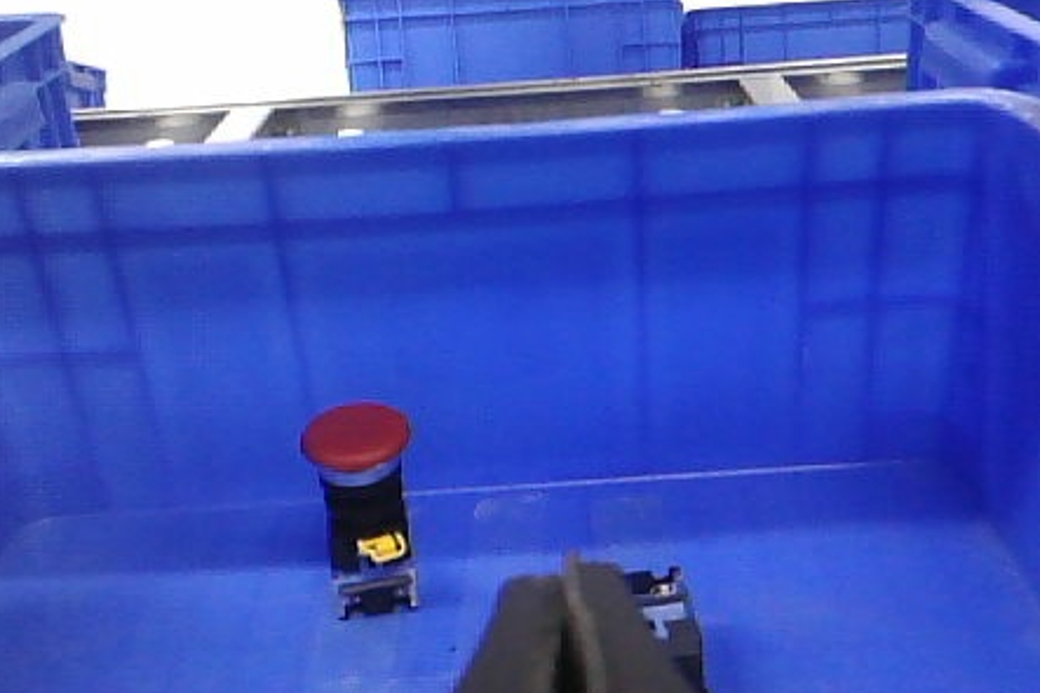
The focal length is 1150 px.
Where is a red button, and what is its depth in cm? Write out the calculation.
Pixel: (353, 438)
Endpoints: (304, 436), (409, 436)
Size in pixels = 409 − 304 = 105 px
Actual size ≈ 3.7 cm
Distance from the camera = focal length × actual size ÷ size in pixels = 1150 × 3.7 ÷ 105 = 40.5 cm
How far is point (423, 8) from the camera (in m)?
1.44
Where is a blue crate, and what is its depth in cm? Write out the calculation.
Pixel: (609, 27)
Endpoints: (346, 43), (679, 21)
Size in pixels = √((679 − 346)² + (43 − 21)²) = 334 px
Actual size ≈ 41.5 cm
Distance from the camera = focal length × actual size ÷ size in pixels = 1150 × 41.5 ÷ 334 = 142.9 cm
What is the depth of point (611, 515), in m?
0.48
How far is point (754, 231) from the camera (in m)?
0.45
